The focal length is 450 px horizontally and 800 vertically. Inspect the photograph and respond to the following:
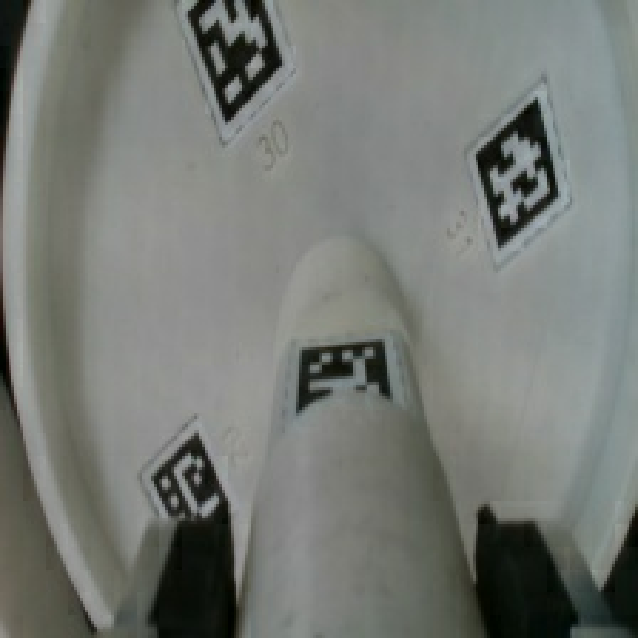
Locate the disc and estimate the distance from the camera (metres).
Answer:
(371, 143), 0.137 metres

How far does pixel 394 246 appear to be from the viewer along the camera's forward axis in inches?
5.63

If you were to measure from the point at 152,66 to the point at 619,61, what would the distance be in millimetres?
136

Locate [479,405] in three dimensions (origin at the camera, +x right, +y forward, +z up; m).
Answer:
(0.054, 0.155, -0.018)

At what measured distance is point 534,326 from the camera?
0.489 feet

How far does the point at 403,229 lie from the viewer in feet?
0.466

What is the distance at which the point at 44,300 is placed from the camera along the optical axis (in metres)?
0.140

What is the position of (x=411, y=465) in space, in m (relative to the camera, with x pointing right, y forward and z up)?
(0.015, 0.075, -0.014)

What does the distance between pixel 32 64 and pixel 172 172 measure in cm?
3.8

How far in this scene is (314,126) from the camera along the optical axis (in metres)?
0.135

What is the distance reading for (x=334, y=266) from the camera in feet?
0.451

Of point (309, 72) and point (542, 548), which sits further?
point (309, 72)

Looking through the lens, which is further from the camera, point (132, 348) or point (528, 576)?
point (132, 348)

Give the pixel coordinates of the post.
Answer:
(348,400)

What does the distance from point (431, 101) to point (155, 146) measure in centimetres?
8.3

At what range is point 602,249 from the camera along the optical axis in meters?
0.144

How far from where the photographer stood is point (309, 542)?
66 millimetres

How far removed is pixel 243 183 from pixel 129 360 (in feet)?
0.170
